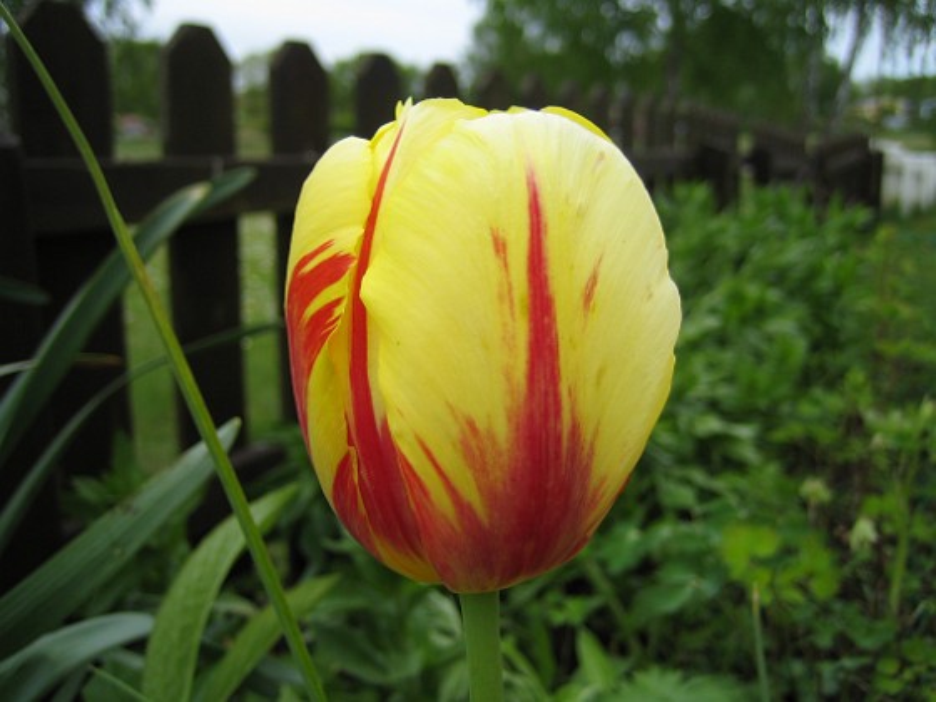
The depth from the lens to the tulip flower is nine inches.
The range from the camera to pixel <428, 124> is nine inches.
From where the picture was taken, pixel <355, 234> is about nine inches away.
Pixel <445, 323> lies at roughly nine inches from the camera.
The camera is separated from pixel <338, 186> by nine inches.
